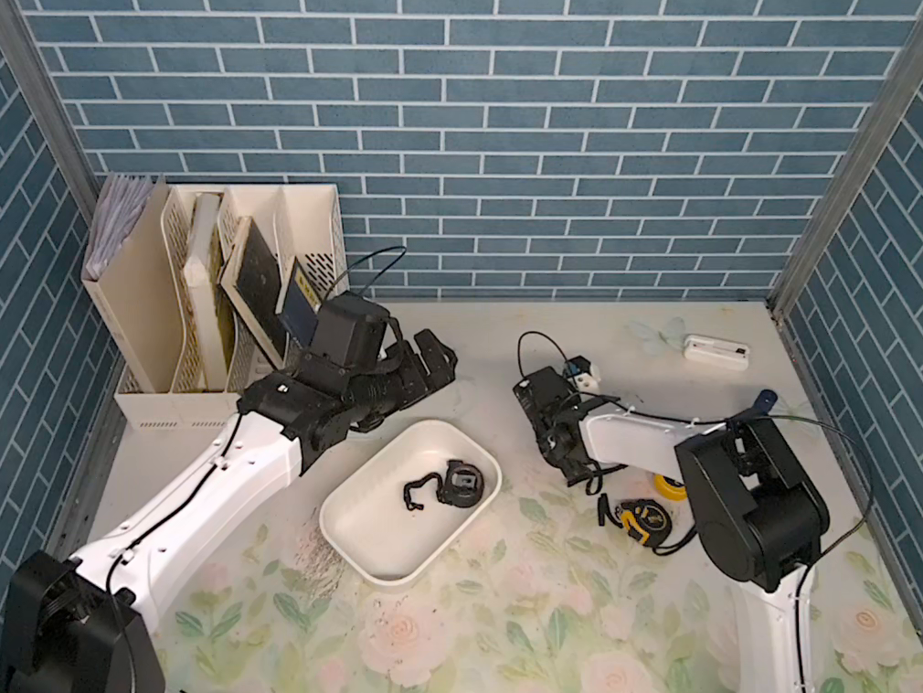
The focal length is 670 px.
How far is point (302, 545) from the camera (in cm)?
93.8
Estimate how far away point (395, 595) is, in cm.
88.6
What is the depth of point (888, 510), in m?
0.99
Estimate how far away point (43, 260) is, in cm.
97.9
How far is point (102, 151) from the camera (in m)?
1.03
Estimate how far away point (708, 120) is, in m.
1.00
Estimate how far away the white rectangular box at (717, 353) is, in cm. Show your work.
Physical size: about 12.1 cm
Edge pixels: (682, 348), (752, 358)
Size in the image = sqrt((752 - 682)^2 + (358 - 348)^2) = 71 px
Depth = focal length * physical size / size in the image = 670 * 12.1 / 71 = 114.2 cm
